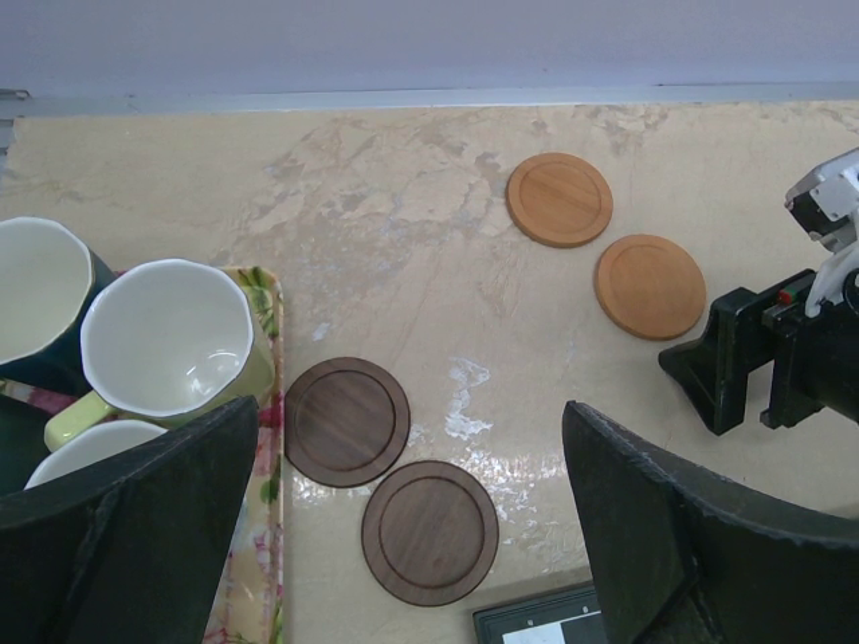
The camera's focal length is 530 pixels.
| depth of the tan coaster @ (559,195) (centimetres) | 44 |
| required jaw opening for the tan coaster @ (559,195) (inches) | 3 |
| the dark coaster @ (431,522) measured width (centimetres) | 9 |
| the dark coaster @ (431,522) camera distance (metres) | 0.34 |
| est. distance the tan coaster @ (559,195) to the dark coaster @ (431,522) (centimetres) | 28 |
